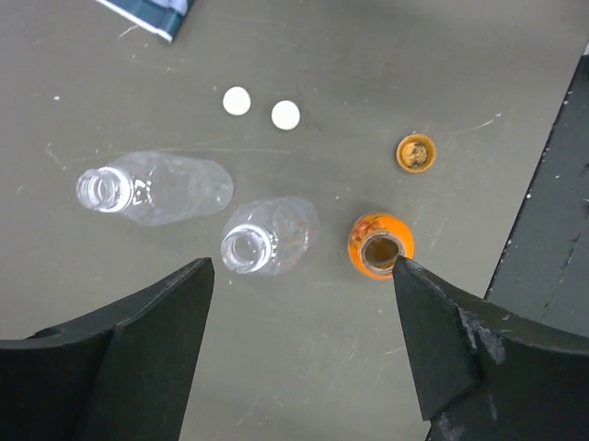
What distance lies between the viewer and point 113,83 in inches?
17.93

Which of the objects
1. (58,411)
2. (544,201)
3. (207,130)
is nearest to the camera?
(58,411)

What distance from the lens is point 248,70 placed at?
424 millimetres

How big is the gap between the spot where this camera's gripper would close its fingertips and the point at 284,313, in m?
0.31

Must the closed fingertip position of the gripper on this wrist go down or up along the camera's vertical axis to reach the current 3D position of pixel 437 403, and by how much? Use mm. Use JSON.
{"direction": "down", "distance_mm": 33}

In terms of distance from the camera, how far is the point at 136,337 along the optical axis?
8.5 cm

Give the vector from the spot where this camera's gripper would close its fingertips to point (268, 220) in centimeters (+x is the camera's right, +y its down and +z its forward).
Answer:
(-2.3, -1.9, 11.0)

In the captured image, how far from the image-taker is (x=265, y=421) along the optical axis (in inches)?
18.01

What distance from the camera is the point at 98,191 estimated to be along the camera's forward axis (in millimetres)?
244

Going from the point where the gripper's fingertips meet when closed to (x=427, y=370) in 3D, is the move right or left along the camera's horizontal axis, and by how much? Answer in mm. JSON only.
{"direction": "right", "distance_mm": 39}

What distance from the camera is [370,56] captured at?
0.40 metres

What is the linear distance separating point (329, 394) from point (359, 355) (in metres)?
0.06

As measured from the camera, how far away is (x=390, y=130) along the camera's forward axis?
1.323 ft

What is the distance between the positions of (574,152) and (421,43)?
0.649ft

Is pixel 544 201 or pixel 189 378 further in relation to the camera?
pixel 544 201

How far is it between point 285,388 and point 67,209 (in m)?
0.37

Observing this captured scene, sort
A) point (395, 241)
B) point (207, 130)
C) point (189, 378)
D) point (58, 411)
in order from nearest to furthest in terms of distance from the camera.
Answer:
point (58, 411) → point (189, 378) → point (395, 241) → point (207, 130)

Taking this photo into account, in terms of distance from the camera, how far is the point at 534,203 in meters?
0.38

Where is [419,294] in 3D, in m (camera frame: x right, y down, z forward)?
(0.039, 0.024, 0.118)

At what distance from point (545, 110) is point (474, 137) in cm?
7.4

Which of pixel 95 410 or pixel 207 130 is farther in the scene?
pixel 207 130

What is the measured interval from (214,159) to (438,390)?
38.9 cm

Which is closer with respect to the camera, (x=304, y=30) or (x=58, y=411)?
(x=58, y=411)

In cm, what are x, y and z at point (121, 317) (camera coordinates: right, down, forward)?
(-4.3, 2.3, 8.7)

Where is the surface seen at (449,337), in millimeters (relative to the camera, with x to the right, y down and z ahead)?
(39, 30, 93)

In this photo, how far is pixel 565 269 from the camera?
14.95 inches

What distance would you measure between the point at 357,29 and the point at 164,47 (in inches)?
9.26
